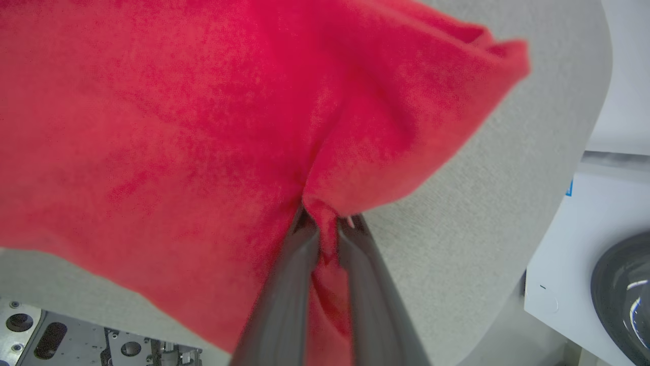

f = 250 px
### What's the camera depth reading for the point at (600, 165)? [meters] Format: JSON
{"answer_m": 0.620}

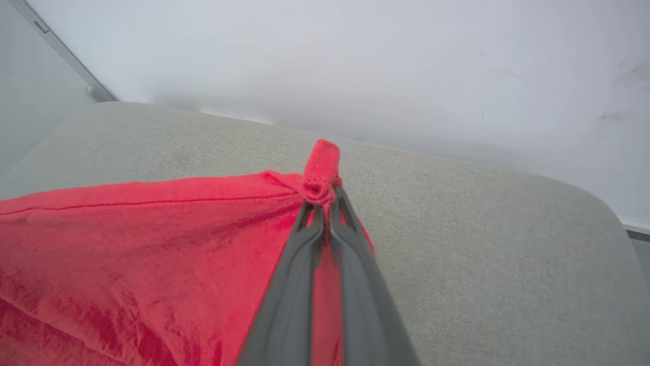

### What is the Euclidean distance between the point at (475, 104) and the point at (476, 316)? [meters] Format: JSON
{"answer_m": 0.387}

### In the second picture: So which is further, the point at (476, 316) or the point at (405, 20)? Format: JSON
{"answer": "point at (405, 20)"}

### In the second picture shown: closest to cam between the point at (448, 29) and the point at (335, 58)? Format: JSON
{"answer": "point at (448, 29)"}

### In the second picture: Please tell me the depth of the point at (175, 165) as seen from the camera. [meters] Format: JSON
{"answer_m": 0.423}

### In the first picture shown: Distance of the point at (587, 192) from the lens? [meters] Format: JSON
{"answer_m": 0.608}

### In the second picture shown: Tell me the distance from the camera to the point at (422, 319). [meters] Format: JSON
{"answer_m": 0.271}

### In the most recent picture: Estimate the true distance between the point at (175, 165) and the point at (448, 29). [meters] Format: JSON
{"answer_m": 0.507}

